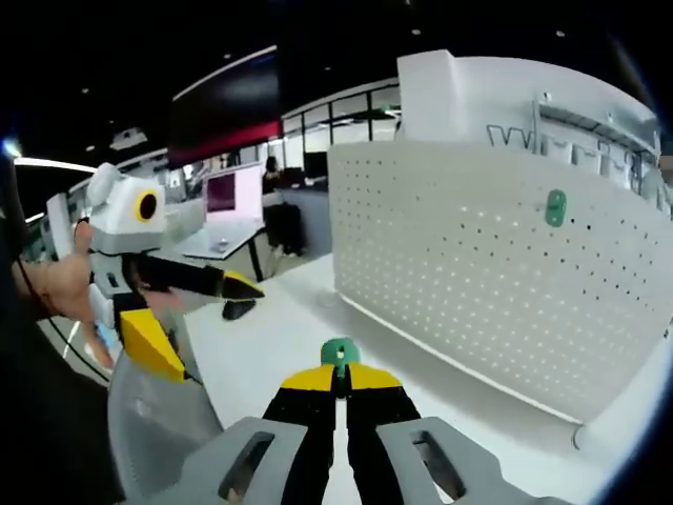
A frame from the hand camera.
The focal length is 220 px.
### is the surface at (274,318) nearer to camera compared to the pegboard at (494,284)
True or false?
False

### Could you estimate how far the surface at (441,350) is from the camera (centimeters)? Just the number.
37.2

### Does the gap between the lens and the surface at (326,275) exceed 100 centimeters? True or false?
False

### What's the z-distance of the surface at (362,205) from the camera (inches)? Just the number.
16.3

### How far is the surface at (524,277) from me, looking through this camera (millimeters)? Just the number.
220

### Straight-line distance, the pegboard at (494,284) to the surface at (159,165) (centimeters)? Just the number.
579.3

